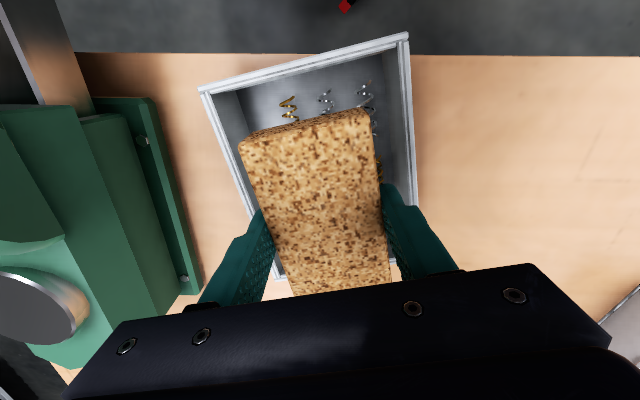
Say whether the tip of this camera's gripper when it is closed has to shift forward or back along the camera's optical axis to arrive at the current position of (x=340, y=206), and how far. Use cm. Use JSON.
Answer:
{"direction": "back", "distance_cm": 2.5}

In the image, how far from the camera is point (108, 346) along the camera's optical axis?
6.5cm

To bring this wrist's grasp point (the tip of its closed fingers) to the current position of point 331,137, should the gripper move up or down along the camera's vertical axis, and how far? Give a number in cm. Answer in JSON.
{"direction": "up", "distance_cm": 3.4}

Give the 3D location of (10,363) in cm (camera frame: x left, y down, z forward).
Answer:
(235.7, 124.5, 191.8)

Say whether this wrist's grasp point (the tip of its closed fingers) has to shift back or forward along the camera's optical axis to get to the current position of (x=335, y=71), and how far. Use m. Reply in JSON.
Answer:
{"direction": "forward", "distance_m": 0.031}

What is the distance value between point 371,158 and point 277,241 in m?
0.067

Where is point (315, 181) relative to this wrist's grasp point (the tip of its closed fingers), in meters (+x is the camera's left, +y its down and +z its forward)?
(0.006, -0.015, -0.031)

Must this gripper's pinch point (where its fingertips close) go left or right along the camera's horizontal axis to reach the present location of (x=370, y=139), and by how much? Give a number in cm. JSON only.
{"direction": "right", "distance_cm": 1.9}

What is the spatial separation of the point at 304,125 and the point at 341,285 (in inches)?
3.74

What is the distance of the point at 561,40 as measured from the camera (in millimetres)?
904

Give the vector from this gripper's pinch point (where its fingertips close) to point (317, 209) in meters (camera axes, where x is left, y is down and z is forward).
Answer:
(0.005, -0.001, -0.024)

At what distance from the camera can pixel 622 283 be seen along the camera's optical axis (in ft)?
0.879

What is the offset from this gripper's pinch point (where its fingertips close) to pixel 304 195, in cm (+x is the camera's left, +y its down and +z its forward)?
(1.1, -0.8, -2.8)

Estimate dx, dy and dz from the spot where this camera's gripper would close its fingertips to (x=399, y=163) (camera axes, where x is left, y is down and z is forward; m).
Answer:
(-0.055, -0.033, 0.033)

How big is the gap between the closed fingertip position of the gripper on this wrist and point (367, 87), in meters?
0.102

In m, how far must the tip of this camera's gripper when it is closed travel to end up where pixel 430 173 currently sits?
0.118

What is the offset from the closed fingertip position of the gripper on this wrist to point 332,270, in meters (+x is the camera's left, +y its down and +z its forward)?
(-0.004, 0.035, -0.006)

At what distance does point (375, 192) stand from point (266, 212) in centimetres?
5.6

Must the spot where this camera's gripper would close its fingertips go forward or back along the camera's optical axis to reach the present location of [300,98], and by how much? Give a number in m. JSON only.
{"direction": "forward", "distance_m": 0.040}

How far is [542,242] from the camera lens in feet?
0.813
